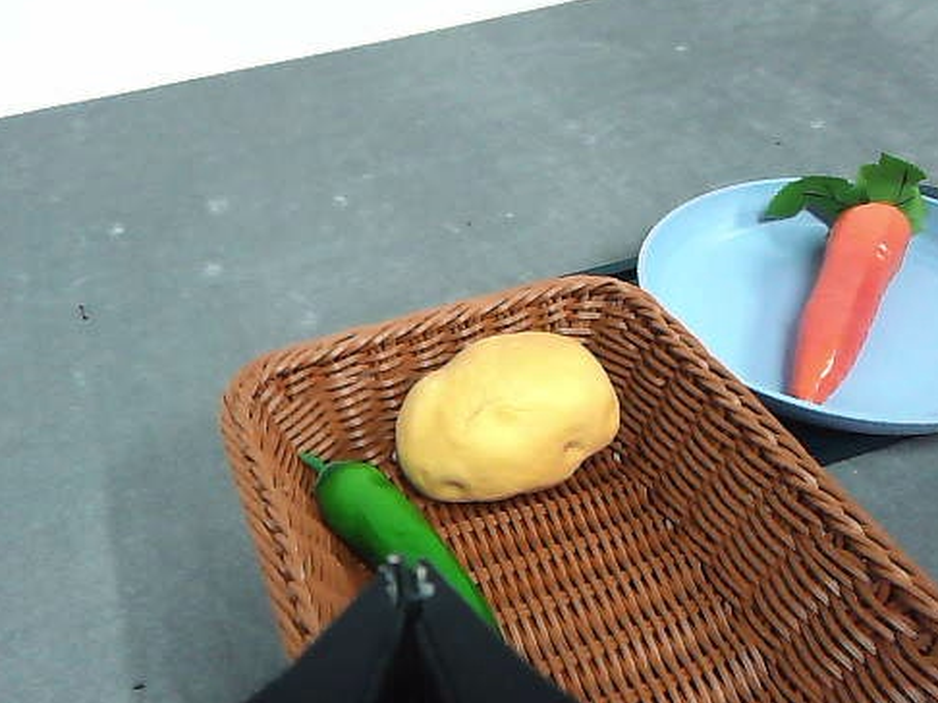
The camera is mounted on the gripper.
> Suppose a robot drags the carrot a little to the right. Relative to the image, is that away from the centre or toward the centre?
away from the centre
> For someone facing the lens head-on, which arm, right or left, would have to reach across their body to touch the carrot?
right
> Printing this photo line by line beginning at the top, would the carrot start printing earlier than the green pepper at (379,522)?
yes
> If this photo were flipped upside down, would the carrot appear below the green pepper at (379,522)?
yes
